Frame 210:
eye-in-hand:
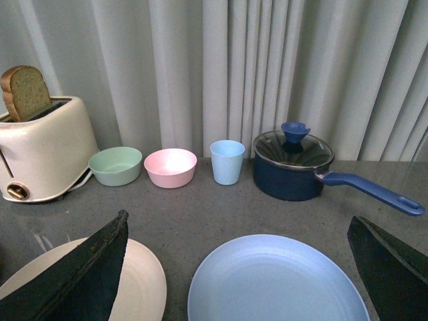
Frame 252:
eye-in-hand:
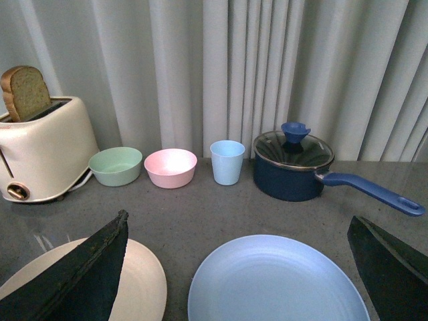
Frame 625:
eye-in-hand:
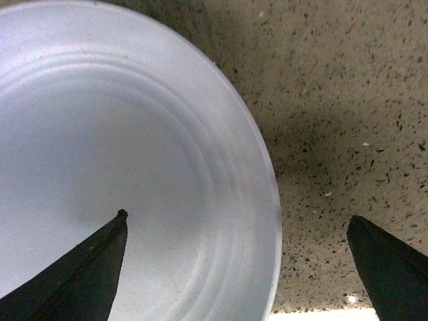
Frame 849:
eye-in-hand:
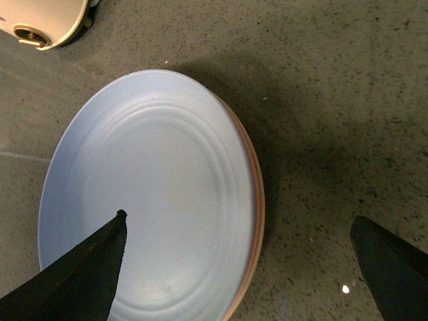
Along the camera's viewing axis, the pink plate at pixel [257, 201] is 16.4cm out.
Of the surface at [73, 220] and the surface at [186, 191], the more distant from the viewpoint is the surface at [73, 220].
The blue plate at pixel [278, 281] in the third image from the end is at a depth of 38.6cm.
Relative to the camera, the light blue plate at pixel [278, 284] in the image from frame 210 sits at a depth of 38.1cm.
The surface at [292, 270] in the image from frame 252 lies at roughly 40.1cm from the camera.
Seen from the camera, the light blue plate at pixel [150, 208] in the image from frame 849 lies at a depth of 22.3cm.
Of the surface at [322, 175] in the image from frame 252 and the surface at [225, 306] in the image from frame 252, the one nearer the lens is the surface at [225, 306] in the image from frame 252.
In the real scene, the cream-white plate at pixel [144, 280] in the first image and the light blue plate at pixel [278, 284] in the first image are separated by 19.0cm, point to point.
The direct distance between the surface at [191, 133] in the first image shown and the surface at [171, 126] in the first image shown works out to 6.1cm.
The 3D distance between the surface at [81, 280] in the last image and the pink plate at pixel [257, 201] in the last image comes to 11.2cm.
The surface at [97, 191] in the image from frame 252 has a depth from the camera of 58.4cm.
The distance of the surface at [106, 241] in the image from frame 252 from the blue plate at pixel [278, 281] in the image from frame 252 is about 36.2cm.
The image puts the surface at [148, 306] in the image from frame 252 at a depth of 34.2cm.
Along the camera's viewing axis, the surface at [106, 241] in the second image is 8.2cm out.
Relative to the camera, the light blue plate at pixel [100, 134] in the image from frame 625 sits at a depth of 14.6cm.
